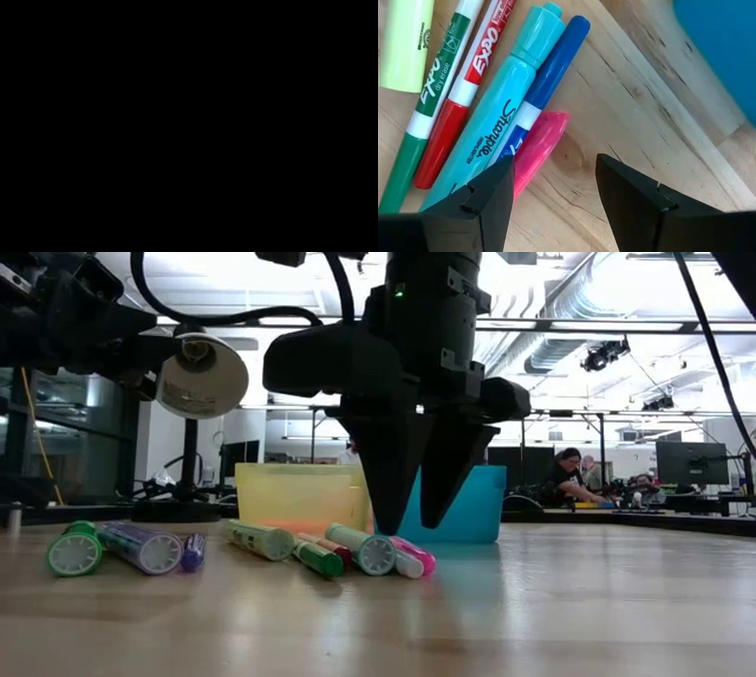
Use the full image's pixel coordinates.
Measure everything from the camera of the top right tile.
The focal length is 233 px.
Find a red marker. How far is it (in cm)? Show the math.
Position in the image: (457, 117)
Edges: (453, 85), (475, 94)
Size in the image = sqrt((475 - 453)^2 + (94 - 85)^2) = 24 px
True size ≈ 1.1 cm
Depth = focal length * true size / size in the image = 233 * 1.1 / 24 = 10.7 cm
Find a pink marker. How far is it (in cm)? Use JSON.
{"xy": [540, 152], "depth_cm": 11.4}
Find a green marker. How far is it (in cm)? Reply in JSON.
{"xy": [421, 127], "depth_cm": 10.9}
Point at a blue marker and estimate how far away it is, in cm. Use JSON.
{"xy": [550, 77], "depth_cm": 10.6}
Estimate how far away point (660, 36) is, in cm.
11.8
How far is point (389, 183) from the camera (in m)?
0.11
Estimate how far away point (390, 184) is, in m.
0.11
